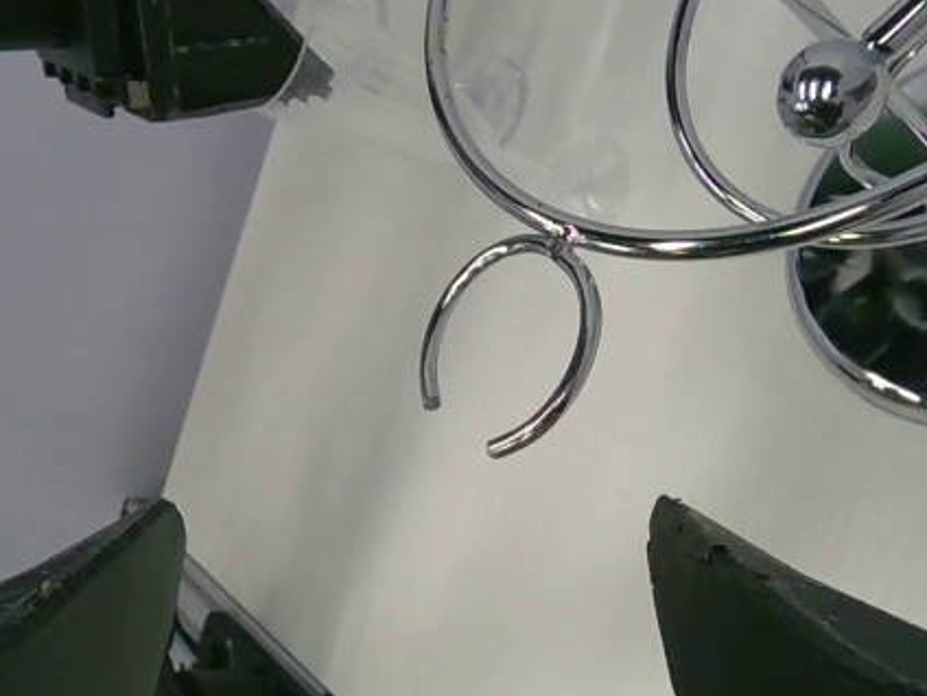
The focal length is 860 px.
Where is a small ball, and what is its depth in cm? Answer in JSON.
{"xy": [834, 90], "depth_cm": 10.9}
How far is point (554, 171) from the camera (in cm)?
49.7
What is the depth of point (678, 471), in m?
0.404
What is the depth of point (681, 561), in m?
0.131
